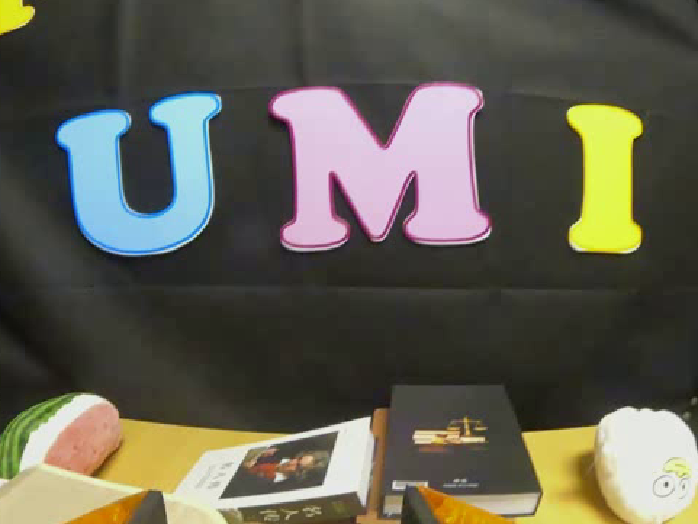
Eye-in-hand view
Which one is closer up, the watermelon-slice toy at (x=58, y=437) or the white plush toy at (x=647, y=469)?
(A) the white plush toy
(B) the watermelon-slice toy
Answer: A
Please identify which of the point at (x=604, y=95) and the point at (x=322, y=489) is nearest the camera.
(A) the point at (x=322, y=489)
(B) the point at (x=604, y=95)
Answer: A
Report the depth value at the open magazine at (x=286, y=475).
(A) 51.4 cm
(B) 35.2 cm
Answer: A
The point at (x=272, y=305) or the dark book at (x=456, y=447), which one's closer?
(A) the dark book at (x=456, y=447)
(B) the point at (x=272, y=305)
Answer: A
Please give distance of the watermelon-slice toy at (x=58, y=437) from the dark book at (x=456, y=447).
(A) 54.2 cm
(B) 31.0 cm
Answer: A
hey which is further back, the point at (x=659, y=488) or the point at (x=594, y=228)
(A) the point at (x=659, y=488)
(B) the point at (x=594, y=228)
Answer: B
Let me know the depth of the point at (x=131, y=247).
(A) 84.3 cm
(B) 41.1 cm
(C) 20.1 cm
Answer: A
Roughly how far is the point at (x=272, y=305) from the point at (x=604, y=95) in the actual scene?
(A) 131.9 cm
(B) 215.3 cm
(C) 80.8 cm
(D) 351.3 cm
Answer: C
